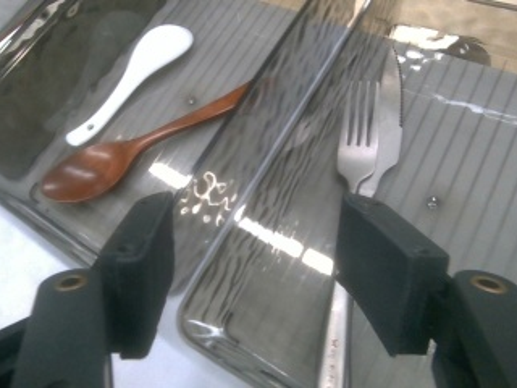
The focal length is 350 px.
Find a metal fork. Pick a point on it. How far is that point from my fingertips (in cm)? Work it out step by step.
Where the fingertips would meet: at (251, 214), depth ≈ 11.2 cm
Metal fork: at (359, 141), depth ≈ 22.9 cm
Ahead = object depth - fingertip depth = 22.9 - 11.2 = 11.7 cm
Right of the fingertips ≈ 8.0 cm
Down from the fingertips ≈ -4.1 cm
Straight-line distance = √(ahead² + right² + down²) = √(11.7² + 8.0² + (-4.1)²) = 14.8 cm
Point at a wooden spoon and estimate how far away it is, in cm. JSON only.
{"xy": [84, 175], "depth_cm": 24.1}
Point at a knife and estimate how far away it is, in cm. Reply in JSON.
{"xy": [390, 152], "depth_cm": 22.2}
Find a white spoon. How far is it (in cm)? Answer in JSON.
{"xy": [165, 42], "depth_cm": 28.1}
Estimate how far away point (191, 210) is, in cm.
17.5
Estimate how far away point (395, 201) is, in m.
0.213
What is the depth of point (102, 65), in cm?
29.3
